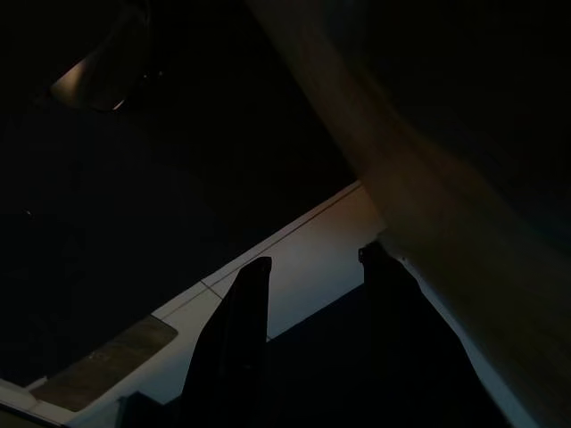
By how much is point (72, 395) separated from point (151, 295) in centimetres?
39.9

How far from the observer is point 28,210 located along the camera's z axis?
652 millimetres

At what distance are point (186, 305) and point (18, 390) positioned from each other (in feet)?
1.55

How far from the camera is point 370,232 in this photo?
82.0 cm

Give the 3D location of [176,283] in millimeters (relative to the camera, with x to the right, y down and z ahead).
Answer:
(-240, 166, 798)

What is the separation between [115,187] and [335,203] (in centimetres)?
42.7

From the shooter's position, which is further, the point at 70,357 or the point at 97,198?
the point at 70,357

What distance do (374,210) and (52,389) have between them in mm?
903

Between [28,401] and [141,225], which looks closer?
[141,225]

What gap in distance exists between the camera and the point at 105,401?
3.177 feet

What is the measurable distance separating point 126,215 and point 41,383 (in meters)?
0.55

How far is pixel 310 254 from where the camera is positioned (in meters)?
0.82

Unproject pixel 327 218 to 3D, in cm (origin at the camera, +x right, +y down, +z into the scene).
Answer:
(9.2, 2.3, 78.2)

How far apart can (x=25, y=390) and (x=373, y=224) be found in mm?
931

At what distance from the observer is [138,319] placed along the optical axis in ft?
2.73

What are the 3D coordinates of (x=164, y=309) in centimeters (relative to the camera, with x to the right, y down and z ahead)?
(-28.0, 23.6, 83.8)

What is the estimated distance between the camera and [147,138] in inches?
24.22

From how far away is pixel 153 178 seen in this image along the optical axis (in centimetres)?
65.5

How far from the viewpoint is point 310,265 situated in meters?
0.84

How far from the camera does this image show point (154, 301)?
81.4 centimetres

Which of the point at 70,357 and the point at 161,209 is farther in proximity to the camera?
the point at 70,357
